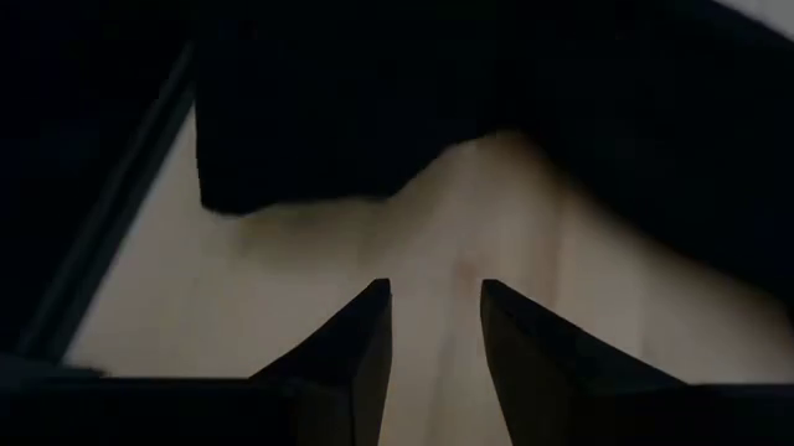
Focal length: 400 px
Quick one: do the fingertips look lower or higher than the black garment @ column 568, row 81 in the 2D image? lower
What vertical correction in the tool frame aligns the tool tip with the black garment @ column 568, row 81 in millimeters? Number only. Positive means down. -53
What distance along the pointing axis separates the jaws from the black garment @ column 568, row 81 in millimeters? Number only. 109
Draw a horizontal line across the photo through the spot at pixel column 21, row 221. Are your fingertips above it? no
